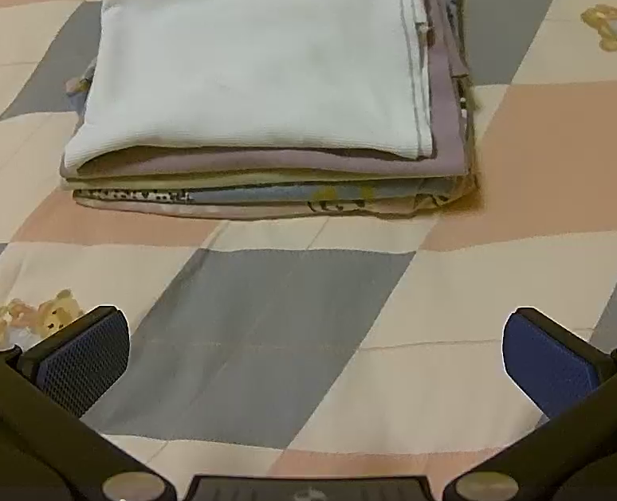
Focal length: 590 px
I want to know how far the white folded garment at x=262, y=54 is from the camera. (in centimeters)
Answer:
35.8
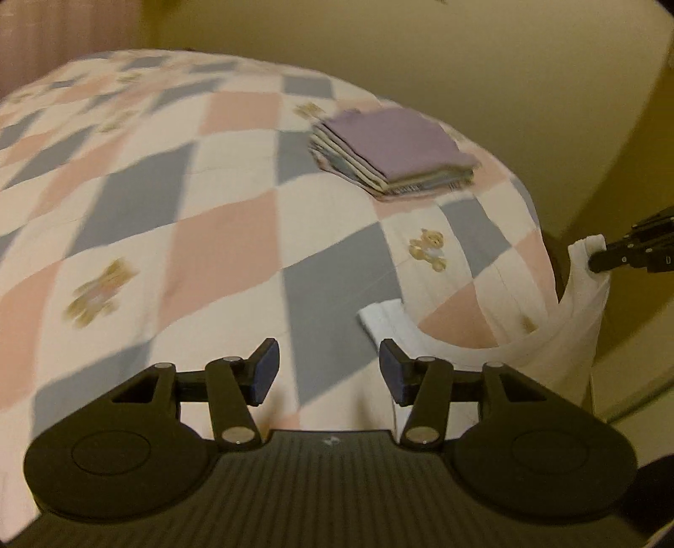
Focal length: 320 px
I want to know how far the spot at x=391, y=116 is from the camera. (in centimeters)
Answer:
47.2
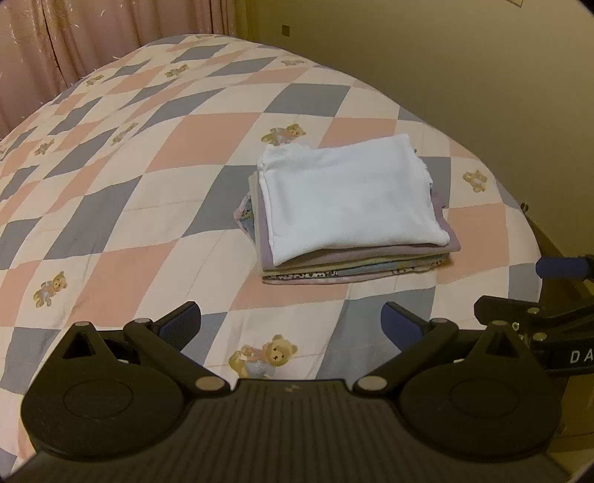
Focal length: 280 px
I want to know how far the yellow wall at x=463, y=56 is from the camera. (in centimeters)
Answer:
91.1
